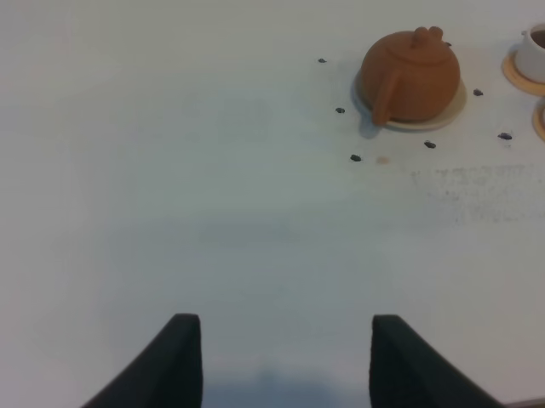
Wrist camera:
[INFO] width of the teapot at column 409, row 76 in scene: 84 mm
